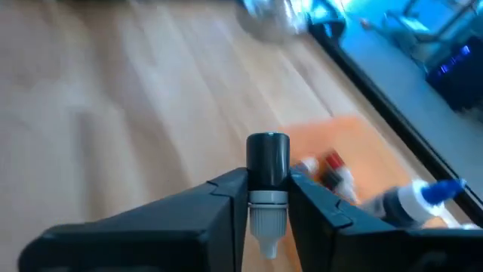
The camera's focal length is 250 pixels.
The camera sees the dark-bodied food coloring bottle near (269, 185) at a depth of 97 mm.
